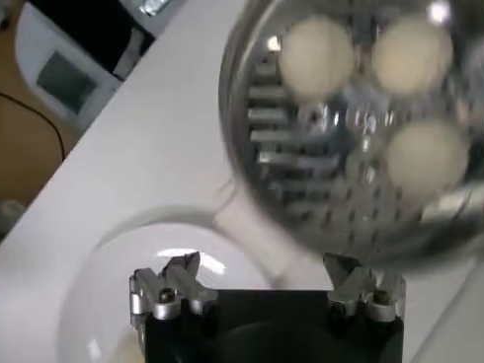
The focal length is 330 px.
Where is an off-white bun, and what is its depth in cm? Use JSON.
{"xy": [317, 62], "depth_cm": 30.5}
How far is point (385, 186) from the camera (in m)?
0.343
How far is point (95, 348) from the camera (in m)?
0.465
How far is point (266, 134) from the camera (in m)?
0.340
